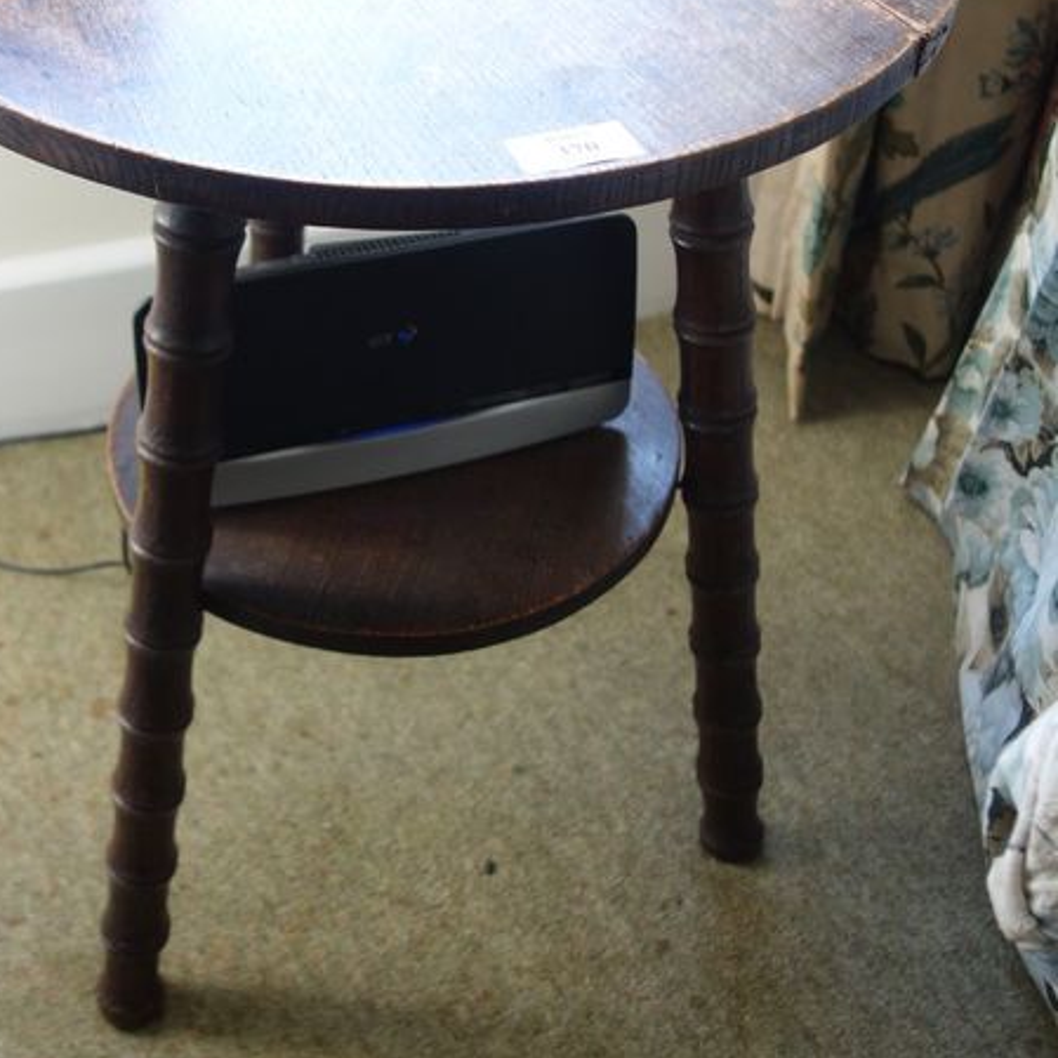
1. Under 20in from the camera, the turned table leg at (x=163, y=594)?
No
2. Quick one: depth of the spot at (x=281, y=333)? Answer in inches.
Roughly 57.5in
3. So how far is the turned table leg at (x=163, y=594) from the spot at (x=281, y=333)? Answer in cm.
Roughly 16.2cm
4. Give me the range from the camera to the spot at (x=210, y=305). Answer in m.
Roughly 1.335m
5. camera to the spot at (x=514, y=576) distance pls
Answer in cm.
Roughly 144.1cm
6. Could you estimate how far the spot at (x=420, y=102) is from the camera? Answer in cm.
Roughly 126.7cm
